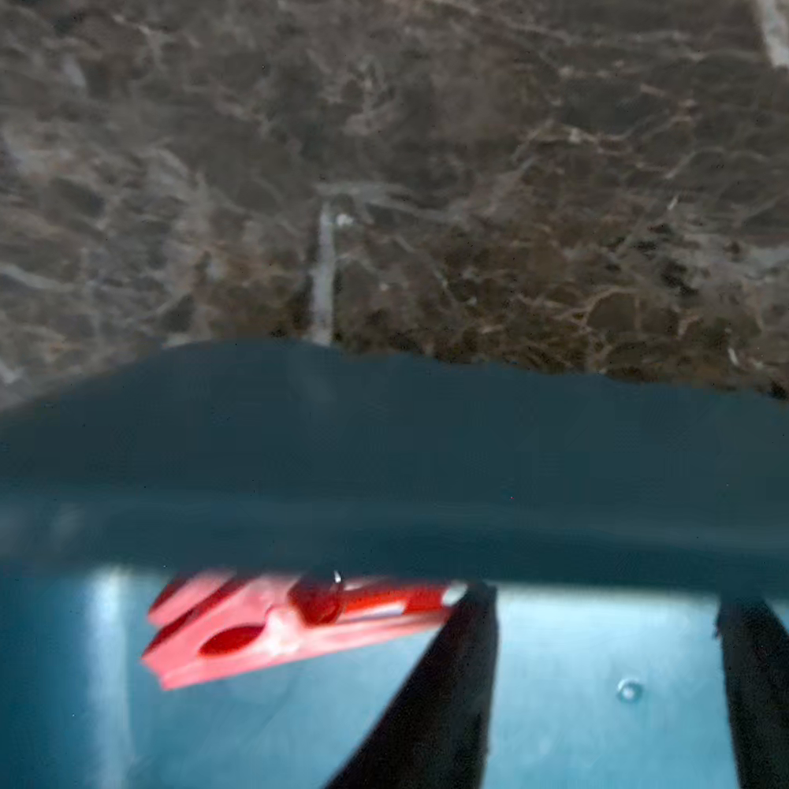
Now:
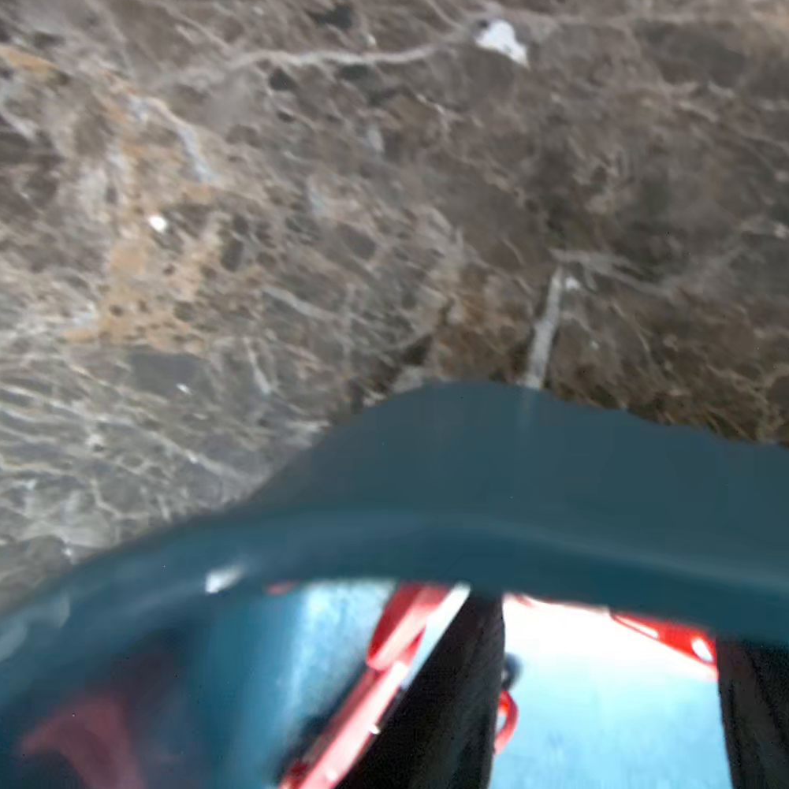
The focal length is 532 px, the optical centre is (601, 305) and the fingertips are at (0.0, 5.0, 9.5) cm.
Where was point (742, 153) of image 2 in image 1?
[515, 49]
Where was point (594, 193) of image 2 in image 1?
[350, 113]
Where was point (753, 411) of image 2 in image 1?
[577, 340]
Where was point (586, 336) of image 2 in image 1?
[372, 278]
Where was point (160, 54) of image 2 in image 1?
out of view
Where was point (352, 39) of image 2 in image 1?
out of view
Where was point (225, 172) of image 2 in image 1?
out of view
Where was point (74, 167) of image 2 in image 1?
out of view
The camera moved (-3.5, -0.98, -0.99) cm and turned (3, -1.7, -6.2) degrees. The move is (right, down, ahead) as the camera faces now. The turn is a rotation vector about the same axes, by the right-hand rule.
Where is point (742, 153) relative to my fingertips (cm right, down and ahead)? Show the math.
Match in image 1: (515, 49)
Lens distortion: small
Corrected for the turn = (515, 49) rotated by (-3, 1.7, 6.2) degrees = (559, 77)
Shift in x = 559 − 742 = -183 px
Pixels from centre = 559 − 601 = -42 px
Depth = (focal length × move right − pixels from centre × move ahead) / shift = (532 × (-3.5) − (-42) × (-0.99)) / (-183) = (-1862 − 41.58) / (-183) = -1903.58 / (-183) = 10.4 cm
Right of the camera ≈ 2.8 cm
Down from the camera ≈ -2.8 cm
Offset = (right, down, depth) − fingertips = (2.8, -2.8, 10.4) − (0.0, 5.0, 9.5) = (2.8, -7.8, 0.9) cm
Between the fingers? no
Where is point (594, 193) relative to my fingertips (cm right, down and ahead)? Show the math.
Match in image 1: (350, 113)
Lens distortion: small
Corrected for the turn = (350, 113) rotated by (-3, 1.7, 6.2) degrees = (393, 122)
Shift in x = 393 − 594 = -201 px
Pixels from centre = 393 − 601 = -208 px
Depth = (focal length × move right − pixels from centre × move ahead) / shift = (532 × (-3.5) − (-208) × (-0.99)) / (-201) = (-1862 − 205.92) / (-201) = -2067.92 / (-201) = 10.3 cm
Right of the camera ≈ -0.1 cm
Down from the camera ≈ -2.0 cm
Offset = (right, down, depth) − fingertips = (-0.1, -2.0, 10.3) − (0.0, 5.0, 9.5) = (-0.1, -7.0, 0.8) cm
Between the fingers? no
